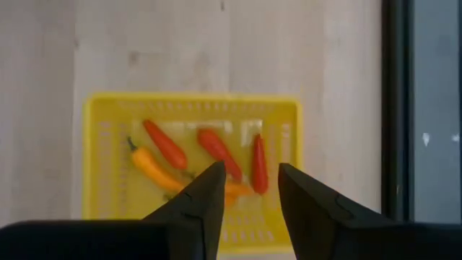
whats the distance to the yellow basket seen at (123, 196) from the gripper fingers
Round it.
Answer:
0.14 metres.
